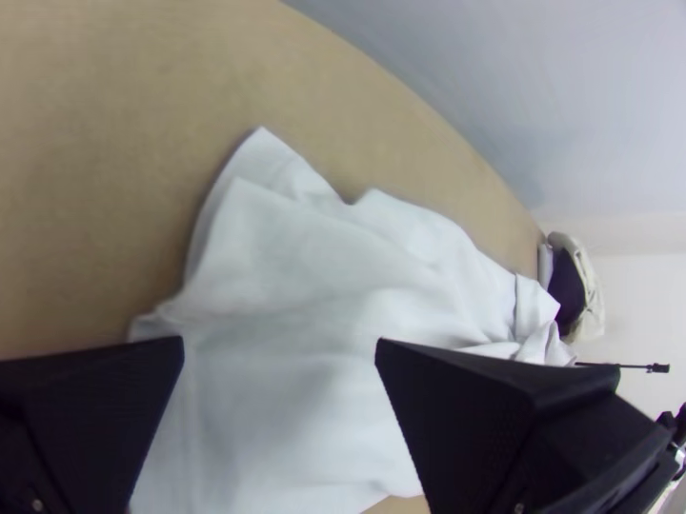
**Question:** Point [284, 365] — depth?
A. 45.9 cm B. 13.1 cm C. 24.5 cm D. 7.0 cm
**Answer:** B.

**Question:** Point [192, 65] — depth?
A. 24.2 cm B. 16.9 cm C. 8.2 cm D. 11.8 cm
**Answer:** D.

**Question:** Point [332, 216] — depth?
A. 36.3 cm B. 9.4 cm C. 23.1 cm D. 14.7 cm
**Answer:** D.

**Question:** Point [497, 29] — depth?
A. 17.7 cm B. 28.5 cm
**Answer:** B.

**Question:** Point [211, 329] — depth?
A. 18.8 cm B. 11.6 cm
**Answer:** B.

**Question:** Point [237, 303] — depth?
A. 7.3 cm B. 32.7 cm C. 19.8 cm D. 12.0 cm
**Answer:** D.

